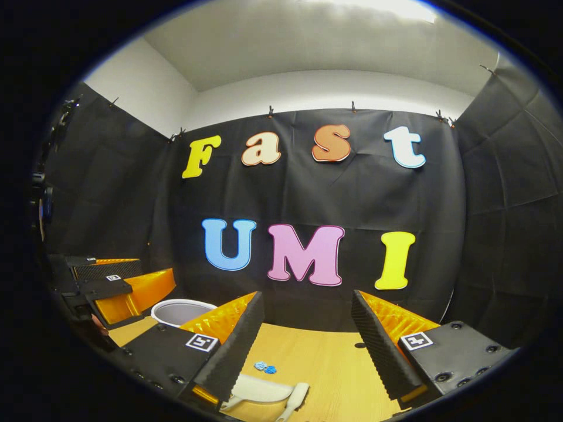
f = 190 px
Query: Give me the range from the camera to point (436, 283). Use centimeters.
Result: 61.9 centimeters
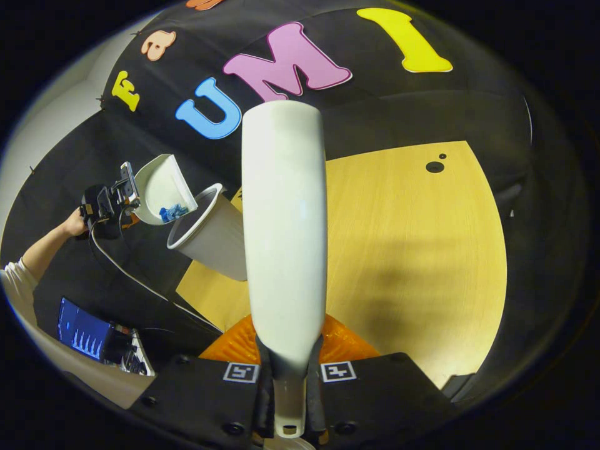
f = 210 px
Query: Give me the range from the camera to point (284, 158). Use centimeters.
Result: 7.8 centimeters
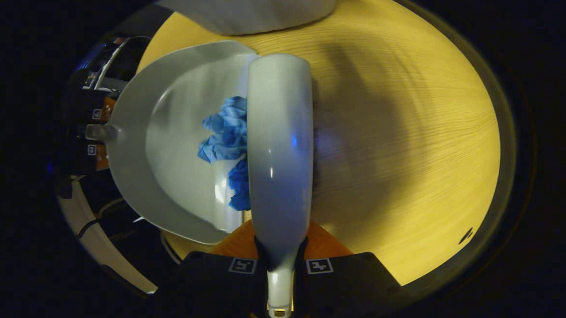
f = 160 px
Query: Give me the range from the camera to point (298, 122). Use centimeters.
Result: 8.1 centimeters
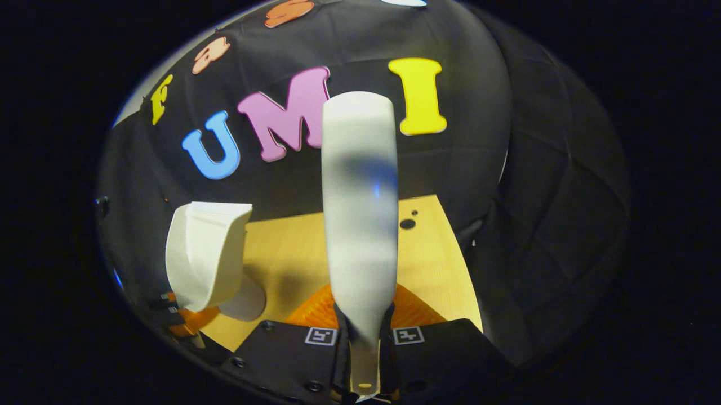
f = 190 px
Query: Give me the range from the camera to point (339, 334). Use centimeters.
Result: 6.4 centimeters
